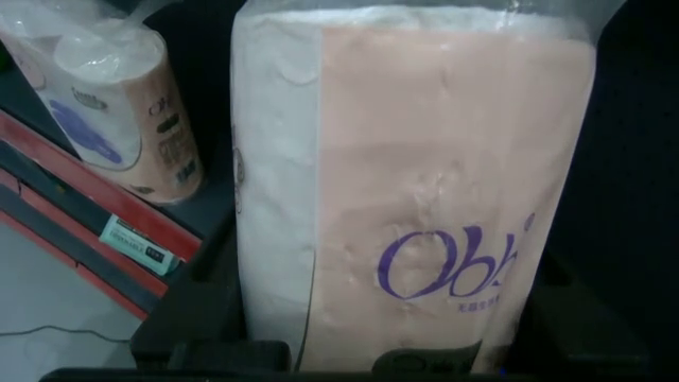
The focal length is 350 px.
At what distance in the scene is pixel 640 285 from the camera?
0.451 meters

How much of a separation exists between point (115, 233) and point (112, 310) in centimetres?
54.5

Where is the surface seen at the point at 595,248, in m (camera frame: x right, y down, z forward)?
(0.338, 0.076, 0.457)

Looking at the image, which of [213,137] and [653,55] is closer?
[653,55]

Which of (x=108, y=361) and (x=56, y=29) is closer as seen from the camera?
(x=56, y=29)

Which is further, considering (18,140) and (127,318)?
(127,318)

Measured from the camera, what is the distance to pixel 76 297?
44.93 inches

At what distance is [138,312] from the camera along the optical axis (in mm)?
1059

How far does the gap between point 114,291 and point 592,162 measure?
4.128 ft

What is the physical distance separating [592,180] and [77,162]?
2.055ft

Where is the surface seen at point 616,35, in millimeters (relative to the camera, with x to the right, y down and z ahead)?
(249, -140, 312)

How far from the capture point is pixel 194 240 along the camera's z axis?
40.0 centimetres

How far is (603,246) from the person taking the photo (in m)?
0.452

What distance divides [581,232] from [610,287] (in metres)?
0.083

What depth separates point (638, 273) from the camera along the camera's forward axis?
1.467ft

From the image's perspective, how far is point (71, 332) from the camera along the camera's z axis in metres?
1.096

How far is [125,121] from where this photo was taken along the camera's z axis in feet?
0.958

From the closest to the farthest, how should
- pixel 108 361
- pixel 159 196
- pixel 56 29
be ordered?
pixel 56 29
pixel 159 196
pixel 108 361

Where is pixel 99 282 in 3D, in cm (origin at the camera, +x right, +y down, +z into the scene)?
(-76.9, 29.5, 111.2)

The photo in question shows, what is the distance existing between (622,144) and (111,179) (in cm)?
56.7

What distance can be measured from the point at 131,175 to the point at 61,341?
1085 mm

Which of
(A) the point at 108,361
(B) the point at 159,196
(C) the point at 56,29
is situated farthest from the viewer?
(A) the point at 108,361

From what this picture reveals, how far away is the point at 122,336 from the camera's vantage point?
1088mm
